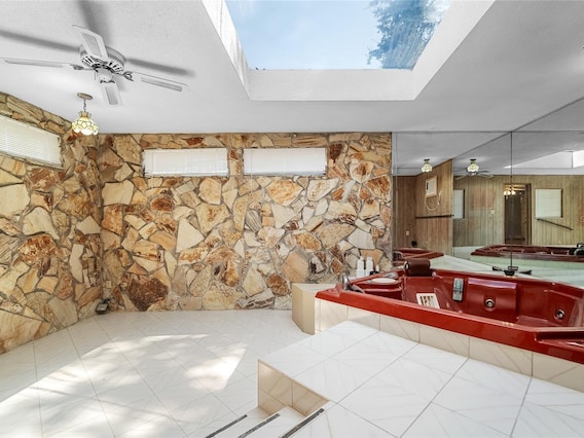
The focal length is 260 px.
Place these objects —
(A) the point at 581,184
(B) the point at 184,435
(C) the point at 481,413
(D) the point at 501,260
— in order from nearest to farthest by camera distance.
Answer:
(C) the point at 481,413, (B) the point at 184,435, (A) the point at 581,184, (D) the point at 501,260

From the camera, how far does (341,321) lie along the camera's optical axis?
1.89 m

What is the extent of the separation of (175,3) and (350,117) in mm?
1941

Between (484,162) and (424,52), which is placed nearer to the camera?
(424,52)

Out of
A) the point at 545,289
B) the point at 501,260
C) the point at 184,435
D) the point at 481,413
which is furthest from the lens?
the point at 501,260

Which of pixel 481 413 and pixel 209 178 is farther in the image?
pixel 209 178

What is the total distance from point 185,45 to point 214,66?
260 millimetres

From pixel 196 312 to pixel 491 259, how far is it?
3680 millimetres

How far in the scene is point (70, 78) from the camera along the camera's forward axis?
207 cm

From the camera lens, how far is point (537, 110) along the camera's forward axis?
8.90 ft

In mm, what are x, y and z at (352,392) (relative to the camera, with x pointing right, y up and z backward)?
(249, -721, -1106)

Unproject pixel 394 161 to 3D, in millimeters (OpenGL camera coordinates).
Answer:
(1305, 731, -3413)

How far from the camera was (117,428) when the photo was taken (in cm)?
147

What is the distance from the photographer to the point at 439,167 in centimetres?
345

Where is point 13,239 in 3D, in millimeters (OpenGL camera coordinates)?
(-2552, -184, -2385)

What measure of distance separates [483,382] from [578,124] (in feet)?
9.65

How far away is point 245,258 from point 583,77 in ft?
11.6

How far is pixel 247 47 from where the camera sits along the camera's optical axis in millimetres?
2224

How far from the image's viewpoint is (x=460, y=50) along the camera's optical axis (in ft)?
5.76

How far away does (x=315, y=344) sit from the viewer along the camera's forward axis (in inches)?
59.8

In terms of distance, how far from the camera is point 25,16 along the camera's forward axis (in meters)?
1.46

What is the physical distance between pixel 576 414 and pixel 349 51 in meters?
2.64
